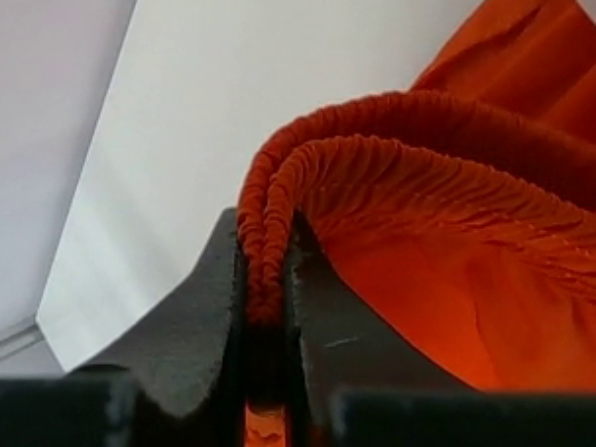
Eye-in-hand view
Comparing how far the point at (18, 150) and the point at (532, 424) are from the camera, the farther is the point at (18, 150).
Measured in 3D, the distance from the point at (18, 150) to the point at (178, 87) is 11 cm.
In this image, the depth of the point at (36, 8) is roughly 40 cm.
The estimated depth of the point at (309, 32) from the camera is 41 cm.
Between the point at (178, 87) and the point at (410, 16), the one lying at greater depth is the point at (178, 87).
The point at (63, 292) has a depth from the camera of 75 cm.
